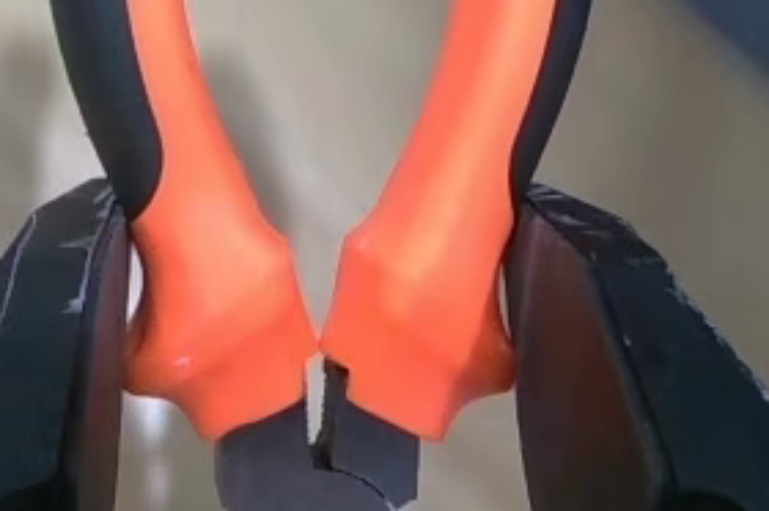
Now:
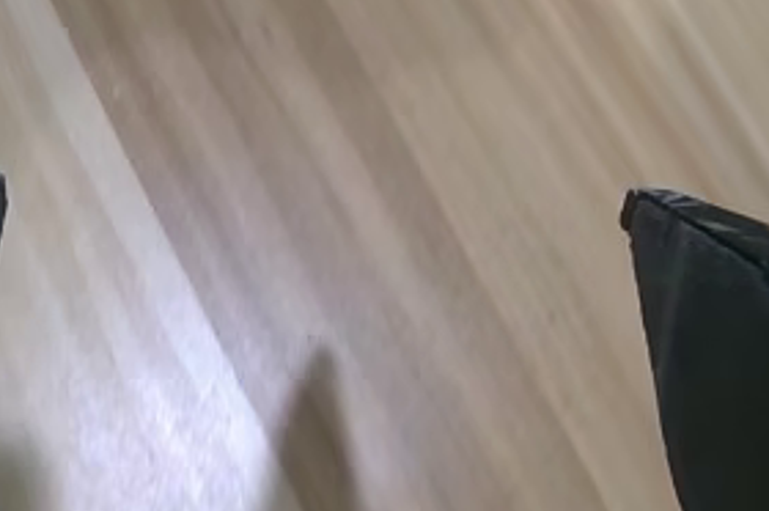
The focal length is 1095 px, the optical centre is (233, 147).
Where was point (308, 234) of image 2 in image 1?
out of view
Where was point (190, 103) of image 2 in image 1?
out of view
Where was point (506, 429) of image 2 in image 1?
out of view
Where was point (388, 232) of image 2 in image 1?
out of view
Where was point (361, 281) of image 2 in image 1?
out of view
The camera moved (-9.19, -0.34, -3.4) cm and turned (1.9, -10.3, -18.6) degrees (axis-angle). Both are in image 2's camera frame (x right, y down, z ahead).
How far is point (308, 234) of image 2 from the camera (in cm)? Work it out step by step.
In image 1: out of view, so can't triangulate
Depth by eye ≈ 22.6 cm
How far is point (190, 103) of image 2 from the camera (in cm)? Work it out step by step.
In image 1: out of view, so can't triangulate
Depth by eye ≈ 23.1 cm
